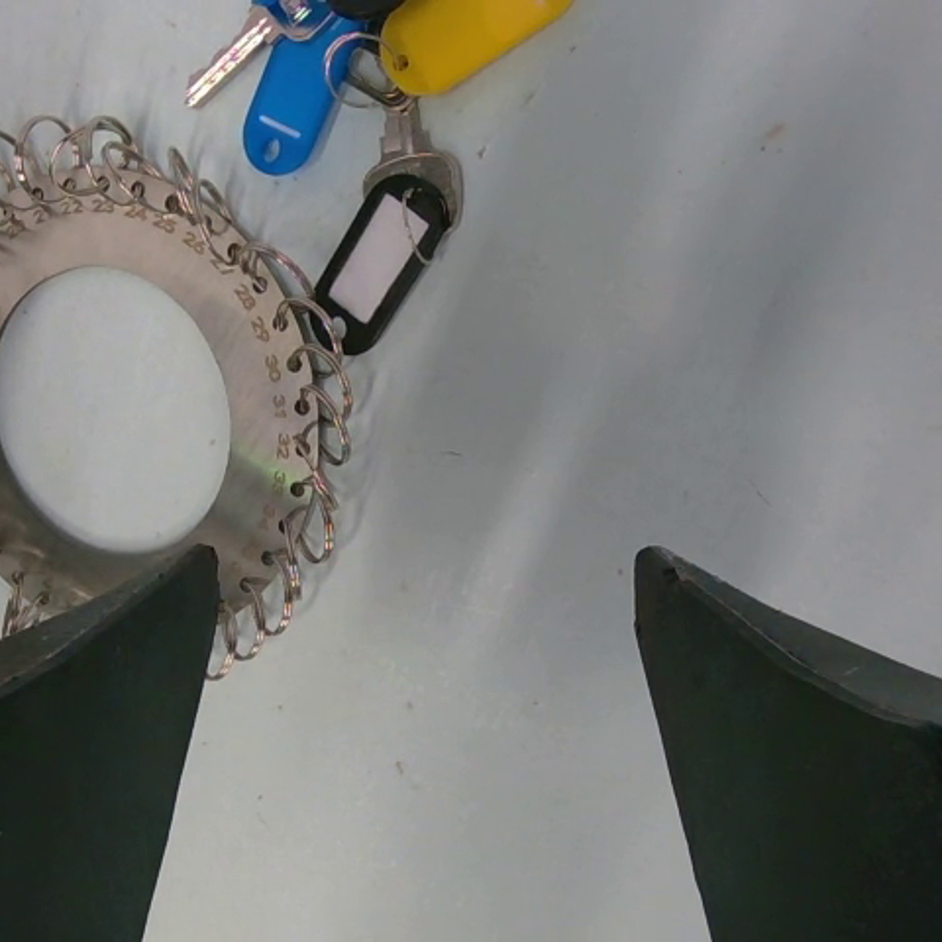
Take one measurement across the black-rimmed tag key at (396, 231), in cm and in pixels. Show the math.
Actual size ~ 5.5 cm
Edges: (347, 354), (431, 146)
Size in pixels = sqrt((431 - 347)**2 + (354 - 146)**2) = 224 px
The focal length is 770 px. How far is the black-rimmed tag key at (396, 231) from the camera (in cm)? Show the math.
Depth = focal length * actual size / size in pixels = 770 * 5.5 / 224 = 18.9 cm
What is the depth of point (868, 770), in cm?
7.0
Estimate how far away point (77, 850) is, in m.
0.092
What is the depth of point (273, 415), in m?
0.211
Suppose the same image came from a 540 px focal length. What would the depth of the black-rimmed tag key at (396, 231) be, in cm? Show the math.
Depth = focal length * actual size / size in pixels = 540 * 5.5 / 224 = 13.3 cm
